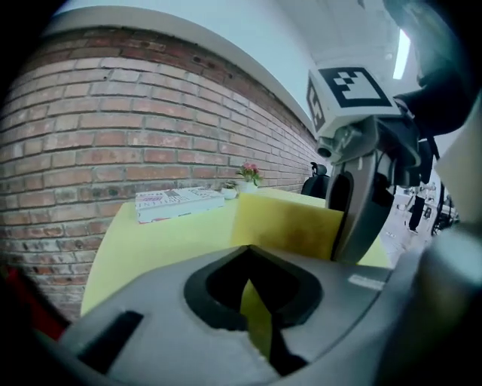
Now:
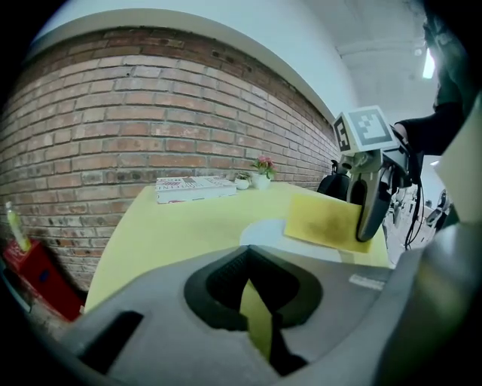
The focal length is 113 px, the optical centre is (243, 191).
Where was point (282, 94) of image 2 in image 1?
[262, 101]
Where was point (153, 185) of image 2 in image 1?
[132, 202]
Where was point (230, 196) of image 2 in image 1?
[218, 208]
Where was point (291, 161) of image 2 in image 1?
[273, 167]
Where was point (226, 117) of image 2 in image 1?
[208, 124]
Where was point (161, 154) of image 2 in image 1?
[139, 165]
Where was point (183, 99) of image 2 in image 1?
[163, 105]
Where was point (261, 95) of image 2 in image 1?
[242, 102]
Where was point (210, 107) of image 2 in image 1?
[191, 114]
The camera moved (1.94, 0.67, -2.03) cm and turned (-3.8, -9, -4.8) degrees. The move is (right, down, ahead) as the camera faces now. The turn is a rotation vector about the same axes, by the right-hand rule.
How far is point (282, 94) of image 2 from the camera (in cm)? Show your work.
Same point in image 1: (262, 101)
Lens distortion: too large to triangulate
Depth by eye: about 57.7 cm
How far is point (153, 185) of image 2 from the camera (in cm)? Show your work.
Same point in image 1: (132, 202)
Lens distortion: too large to triangulate
Depth by eye: about 36.3 cm
